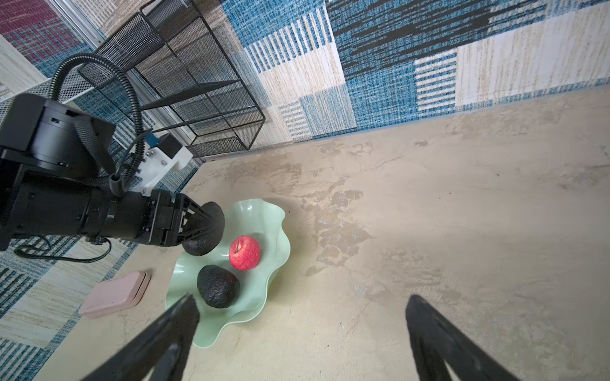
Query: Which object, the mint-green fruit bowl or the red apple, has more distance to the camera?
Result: The mint-green fruit bowl
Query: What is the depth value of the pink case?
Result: 18.3 inches
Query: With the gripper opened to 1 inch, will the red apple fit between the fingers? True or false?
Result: False
